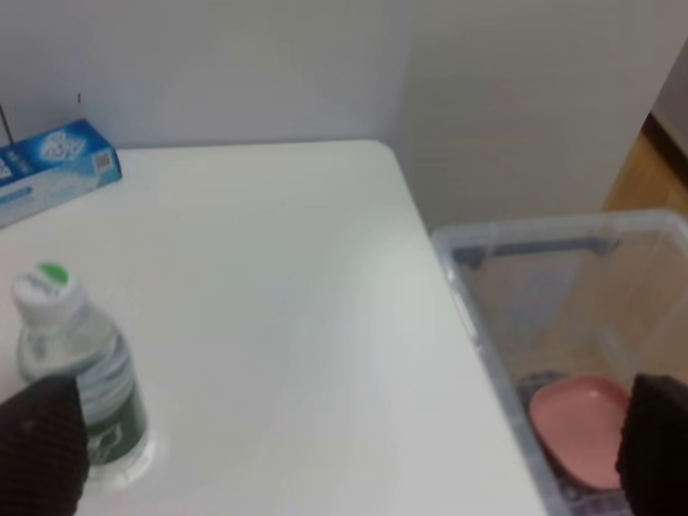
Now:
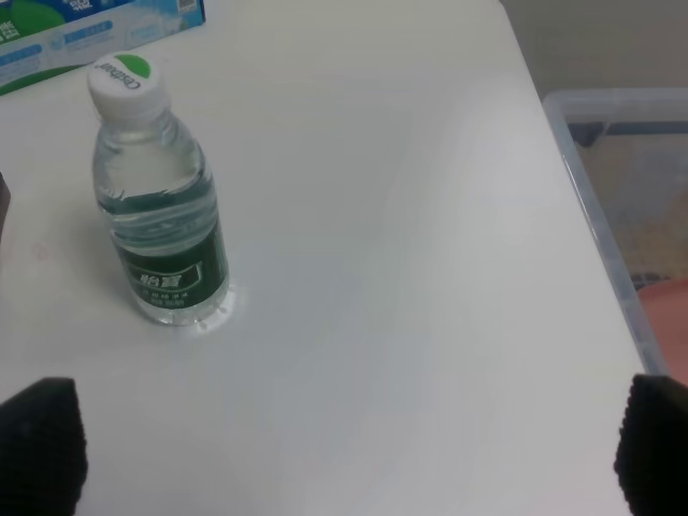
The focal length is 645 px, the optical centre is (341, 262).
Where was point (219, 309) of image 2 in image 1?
[141, 458]
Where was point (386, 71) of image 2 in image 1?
[291, 214]
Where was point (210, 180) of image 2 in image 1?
[126, 352]
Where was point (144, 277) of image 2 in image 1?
hidden
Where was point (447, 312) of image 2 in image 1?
[354, 443]
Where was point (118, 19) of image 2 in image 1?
[38, 184]
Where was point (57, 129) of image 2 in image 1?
out of view
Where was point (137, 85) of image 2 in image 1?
[55, 293]
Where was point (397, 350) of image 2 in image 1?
[310, 487]
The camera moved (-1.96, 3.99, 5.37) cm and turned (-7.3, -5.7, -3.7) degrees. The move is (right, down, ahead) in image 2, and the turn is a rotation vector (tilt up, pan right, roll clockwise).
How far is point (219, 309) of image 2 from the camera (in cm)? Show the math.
Match in image 1: (141, 458)
Lens distortion: small
With the camera's turn undone = (141, 458) rotated by (7.3, 5.7, 3.7) degrees = (205, 357)
Disparity in y = 357 − 309 = 48 px
Pixels from centre = 357 − 262 = 95 px
Depth = (focal length × move down − pixels from centre × move ahead) ÷ disparity = (645 × 3.99 − 95 × 5.37) ÷ 48 = (2573.55 − 510.15) ÷ 48 = 2063.4 ÷ 48 = 43.0 cm
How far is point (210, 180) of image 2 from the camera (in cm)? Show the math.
Match in image 1: (126, 352)
Lens distortion: small
With the camera's turn undone = (126, 352) rotated by (7.3, 5.7, 3.7) degrees = (194, 256)
Disparity in y = 256 − 180 = 76 px
Pixels from centre = 256 − 262 = -6 px
Depth = (focal length × move down − pixels from centre × move ahead) ÷ disparity = (645 × 3.99 − (-6) × 5.37) ÷ 76 = (2573.55 − (-32.22)) ÷ 76 = 2605.77 ÷ 76 = 34.3 cm
